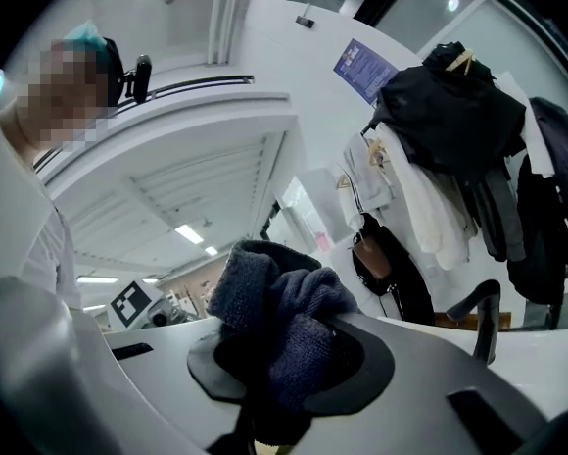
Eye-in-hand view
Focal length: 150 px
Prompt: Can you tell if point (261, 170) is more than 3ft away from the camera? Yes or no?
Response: Yes.

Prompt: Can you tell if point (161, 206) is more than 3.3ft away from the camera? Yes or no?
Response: Yes.

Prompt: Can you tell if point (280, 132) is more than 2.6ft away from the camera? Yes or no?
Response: Yes.

